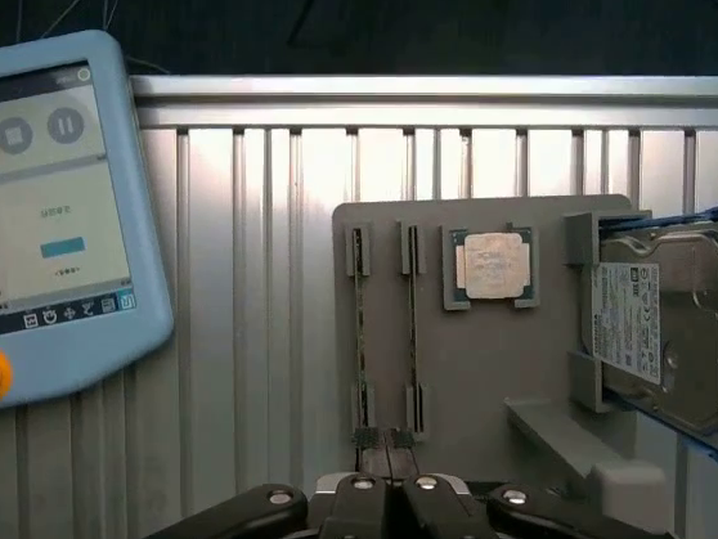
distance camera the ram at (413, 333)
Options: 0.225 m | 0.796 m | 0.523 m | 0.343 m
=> 0.343 m
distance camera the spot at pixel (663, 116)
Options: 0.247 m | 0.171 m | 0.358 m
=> 0.358 m
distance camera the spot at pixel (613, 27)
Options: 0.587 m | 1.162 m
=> 1.162 m
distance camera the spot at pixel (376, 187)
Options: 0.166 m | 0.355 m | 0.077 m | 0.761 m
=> 0.355 m
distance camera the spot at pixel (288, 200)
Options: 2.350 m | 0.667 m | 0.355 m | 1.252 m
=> 0.355 m
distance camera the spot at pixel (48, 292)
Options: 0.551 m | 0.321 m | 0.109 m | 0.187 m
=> 0.321 m
